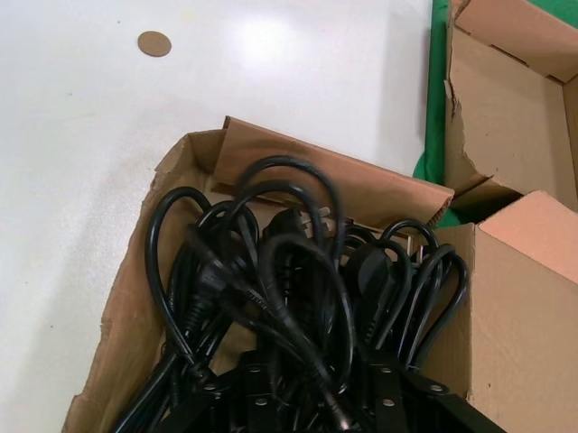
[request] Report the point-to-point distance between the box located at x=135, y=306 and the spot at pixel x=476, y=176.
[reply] 25.8 cm or so.
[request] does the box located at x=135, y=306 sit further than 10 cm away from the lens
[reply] yes
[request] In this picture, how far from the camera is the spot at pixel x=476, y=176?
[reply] Estimated at 27.5 cm.
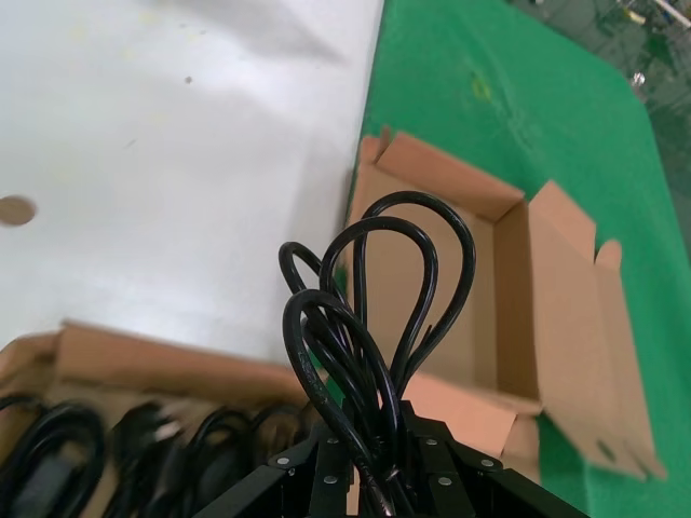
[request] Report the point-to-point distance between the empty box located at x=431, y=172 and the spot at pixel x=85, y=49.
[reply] 36.7 cm or so.
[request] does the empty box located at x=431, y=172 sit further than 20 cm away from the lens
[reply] yes
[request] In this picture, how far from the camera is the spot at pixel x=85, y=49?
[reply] Estimated at 40.1 cm.
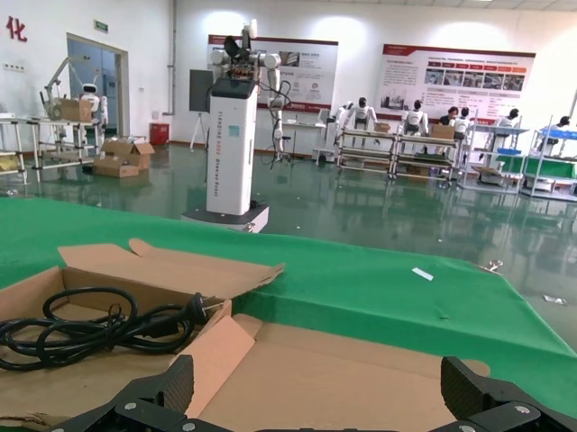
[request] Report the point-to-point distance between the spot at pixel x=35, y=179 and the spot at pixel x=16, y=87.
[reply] 138.2 cm or so.
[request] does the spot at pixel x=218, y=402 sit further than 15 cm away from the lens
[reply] yes
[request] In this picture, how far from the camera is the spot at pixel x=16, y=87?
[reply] Estimated at 448.9 cm.
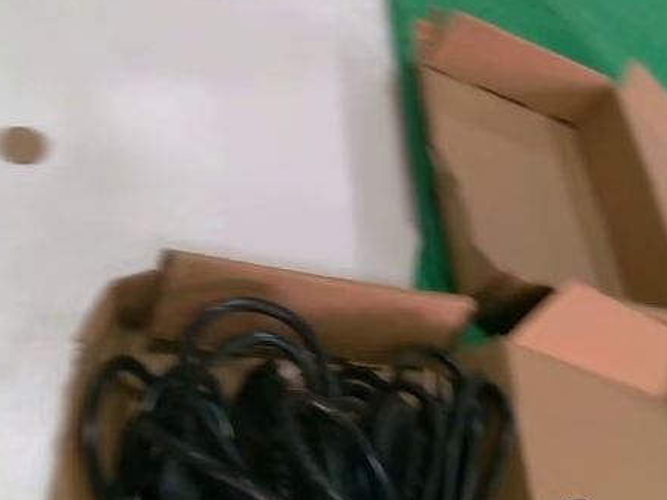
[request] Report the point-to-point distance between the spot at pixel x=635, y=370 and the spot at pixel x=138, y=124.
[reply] 36.7 cm or so.
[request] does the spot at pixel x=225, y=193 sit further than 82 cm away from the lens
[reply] no
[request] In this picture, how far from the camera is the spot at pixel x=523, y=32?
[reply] Estimated at 63.7 cm.
